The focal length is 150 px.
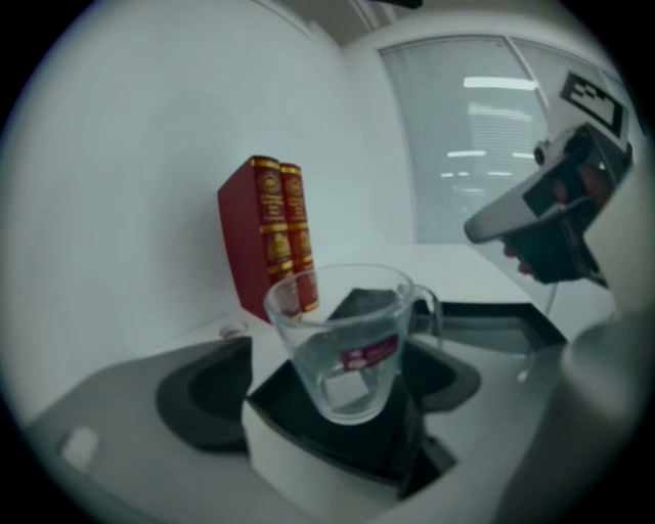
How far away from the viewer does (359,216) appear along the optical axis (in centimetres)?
83.5

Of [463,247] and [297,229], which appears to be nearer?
[297,229]

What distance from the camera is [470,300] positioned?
22.5cm

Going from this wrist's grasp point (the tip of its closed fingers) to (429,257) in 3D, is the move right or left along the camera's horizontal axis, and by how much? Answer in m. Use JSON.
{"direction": "right", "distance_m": 0.384}

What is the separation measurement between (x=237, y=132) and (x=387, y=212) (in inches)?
35.66

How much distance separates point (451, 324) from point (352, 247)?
0.625 m

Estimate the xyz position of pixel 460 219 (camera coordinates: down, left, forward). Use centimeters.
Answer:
(-26.3, -78.6, 74.6)

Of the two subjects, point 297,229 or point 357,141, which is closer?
point 297,229

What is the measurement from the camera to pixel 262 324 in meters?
0.250

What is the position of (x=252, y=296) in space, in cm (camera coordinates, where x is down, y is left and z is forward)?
(6.1, 14.0, 26.1)

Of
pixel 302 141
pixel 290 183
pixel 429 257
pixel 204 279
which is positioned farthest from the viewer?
pixel 429 257

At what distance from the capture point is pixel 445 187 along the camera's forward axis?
29.22 inches

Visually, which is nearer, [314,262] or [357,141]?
[314,262]

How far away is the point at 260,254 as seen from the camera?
20.8 cm

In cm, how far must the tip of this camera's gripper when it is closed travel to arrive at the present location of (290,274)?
14.9

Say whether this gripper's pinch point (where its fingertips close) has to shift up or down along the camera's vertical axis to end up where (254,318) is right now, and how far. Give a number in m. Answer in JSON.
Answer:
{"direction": "down", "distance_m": 0.055}

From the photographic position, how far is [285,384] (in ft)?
0.373

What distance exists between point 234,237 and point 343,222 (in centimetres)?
51.8

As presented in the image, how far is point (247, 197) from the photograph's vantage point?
7.75 inches

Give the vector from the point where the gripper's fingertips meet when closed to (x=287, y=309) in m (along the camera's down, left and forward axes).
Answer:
(-0.023, 0.035, -0.014)

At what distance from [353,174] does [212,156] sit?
68.8 centimetres

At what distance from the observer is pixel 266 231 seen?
0.660 feet

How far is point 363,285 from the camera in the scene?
0.111m

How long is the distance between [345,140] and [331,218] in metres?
0.475

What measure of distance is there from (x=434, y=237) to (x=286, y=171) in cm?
97.2

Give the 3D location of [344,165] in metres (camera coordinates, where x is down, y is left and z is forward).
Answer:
(-0.481, -0.074, 0.680)

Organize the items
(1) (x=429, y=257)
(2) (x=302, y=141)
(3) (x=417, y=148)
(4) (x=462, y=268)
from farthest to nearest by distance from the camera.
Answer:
(3) (x=417, y=148) > (1) (x=429, y=257) > (2) (x=302, y=141) > (4) (x=462, y=268)
